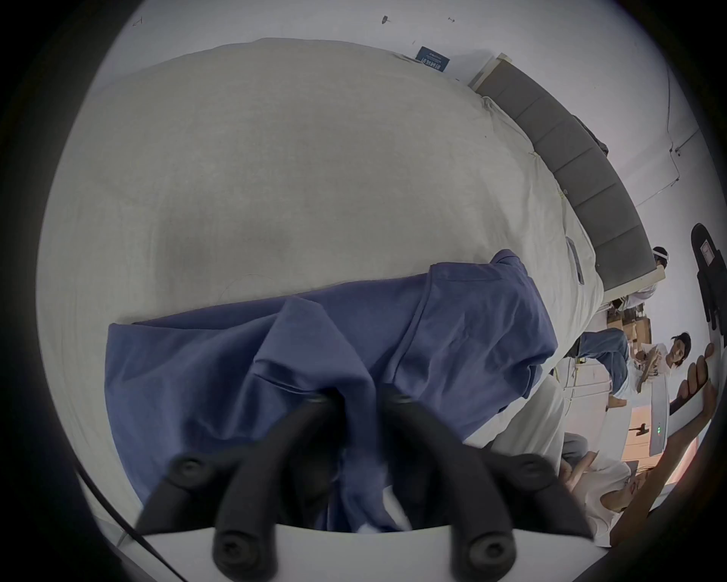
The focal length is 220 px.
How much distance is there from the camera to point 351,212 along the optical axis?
0.627 feet

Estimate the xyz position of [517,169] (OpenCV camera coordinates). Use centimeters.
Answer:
(41.1, -32.9, 42.0)

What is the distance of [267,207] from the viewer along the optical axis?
16.2cm

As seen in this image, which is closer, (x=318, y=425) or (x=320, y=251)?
(x=318, y=425)

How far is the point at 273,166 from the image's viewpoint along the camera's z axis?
0.174 meters

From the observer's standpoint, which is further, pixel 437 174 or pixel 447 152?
pixel 447 152

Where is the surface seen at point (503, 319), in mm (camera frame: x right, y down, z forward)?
(127, 25, 169)

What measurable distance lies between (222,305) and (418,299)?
146mm

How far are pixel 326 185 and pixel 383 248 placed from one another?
0.082 m

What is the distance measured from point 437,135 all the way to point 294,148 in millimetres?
270

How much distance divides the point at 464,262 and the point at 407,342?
140mm

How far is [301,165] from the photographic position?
186 millimetres

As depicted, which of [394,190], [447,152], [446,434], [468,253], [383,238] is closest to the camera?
[446,434]

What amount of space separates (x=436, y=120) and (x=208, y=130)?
40.6 centimetres

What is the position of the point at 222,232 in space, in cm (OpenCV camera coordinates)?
(-11.2, -4.7, 14.3)

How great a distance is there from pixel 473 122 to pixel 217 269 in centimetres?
66.1

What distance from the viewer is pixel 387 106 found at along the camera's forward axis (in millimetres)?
283

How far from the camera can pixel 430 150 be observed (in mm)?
278

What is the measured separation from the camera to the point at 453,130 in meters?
0.342

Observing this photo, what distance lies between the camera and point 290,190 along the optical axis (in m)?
0.174

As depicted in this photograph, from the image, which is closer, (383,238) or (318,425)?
(318,425)

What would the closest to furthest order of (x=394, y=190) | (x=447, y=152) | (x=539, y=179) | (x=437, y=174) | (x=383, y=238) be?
(x=383, y=238), (x=394, y=190), (x=437, y=174), (x=447, y=152), (x=539, y=179)

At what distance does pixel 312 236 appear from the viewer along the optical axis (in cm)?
17.1
